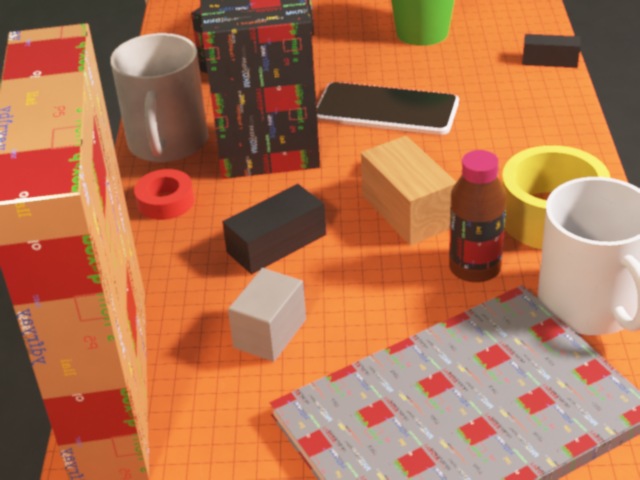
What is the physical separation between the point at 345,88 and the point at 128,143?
24.4 cm

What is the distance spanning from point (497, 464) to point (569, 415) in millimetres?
74

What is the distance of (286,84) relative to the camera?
1.060 metres

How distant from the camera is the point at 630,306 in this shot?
0.921 metres

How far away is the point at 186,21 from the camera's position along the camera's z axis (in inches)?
54.09

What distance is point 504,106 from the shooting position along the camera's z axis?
3.923 ft

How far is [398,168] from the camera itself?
103.4 centimetres

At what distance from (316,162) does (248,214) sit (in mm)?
134

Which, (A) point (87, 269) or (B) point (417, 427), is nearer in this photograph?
(A) point (87, 269)

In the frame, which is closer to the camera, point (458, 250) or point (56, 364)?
point (56, 364)

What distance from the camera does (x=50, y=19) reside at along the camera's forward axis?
119.13 inches

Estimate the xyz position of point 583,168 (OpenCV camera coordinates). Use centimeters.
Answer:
(24.5, -6.7, 104.3)

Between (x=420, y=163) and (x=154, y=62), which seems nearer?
(x=420, y=163)

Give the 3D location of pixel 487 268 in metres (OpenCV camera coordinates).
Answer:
(0.146, 0.025, 0.978)

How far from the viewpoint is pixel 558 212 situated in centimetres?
93.9

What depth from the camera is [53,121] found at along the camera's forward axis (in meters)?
0.725

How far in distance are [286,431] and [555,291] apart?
0.251 m
